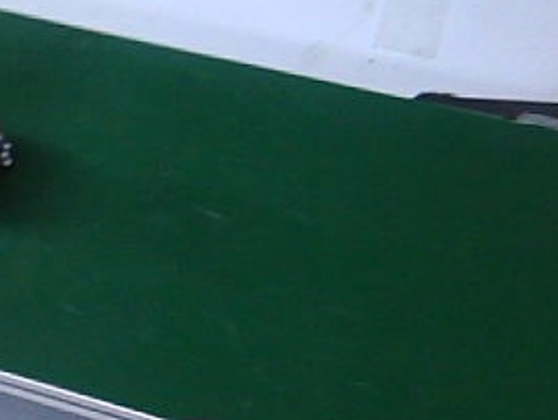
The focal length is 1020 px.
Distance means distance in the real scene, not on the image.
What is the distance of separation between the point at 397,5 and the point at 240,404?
251mm

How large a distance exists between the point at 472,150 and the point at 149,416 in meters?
0.152

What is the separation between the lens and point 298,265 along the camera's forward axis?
35.4 centimetres

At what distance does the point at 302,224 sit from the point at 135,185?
0.062 metres

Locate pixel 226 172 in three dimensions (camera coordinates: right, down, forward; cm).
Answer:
(-1.9, -1.4, 37.0)

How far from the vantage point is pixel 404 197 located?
0.369 metres

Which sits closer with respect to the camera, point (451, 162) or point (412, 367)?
point (412, 367)

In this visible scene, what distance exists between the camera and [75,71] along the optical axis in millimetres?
389

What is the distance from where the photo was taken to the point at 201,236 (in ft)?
1.171

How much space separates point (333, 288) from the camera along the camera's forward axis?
0.350m

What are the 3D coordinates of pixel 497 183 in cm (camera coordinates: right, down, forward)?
(7.7, -0.9, 37.4)

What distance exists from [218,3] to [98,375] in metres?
0.235

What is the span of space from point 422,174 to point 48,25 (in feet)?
0.515

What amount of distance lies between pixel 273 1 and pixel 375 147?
0.154 metres

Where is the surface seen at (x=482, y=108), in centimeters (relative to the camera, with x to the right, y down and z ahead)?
(7.9, -4.0, 41.4)

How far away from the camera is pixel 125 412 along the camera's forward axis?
1.073ft

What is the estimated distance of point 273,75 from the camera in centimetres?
39.3

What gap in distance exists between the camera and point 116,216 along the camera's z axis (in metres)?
0.359

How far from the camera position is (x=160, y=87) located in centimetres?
38.8

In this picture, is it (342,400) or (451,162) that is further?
(451,162)

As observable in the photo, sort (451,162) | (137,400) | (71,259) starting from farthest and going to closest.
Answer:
(451,162), (71,259), (137,400)

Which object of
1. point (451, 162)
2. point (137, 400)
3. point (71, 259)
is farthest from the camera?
point (451, 162)

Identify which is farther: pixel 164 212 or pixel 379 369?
pixel 164 212
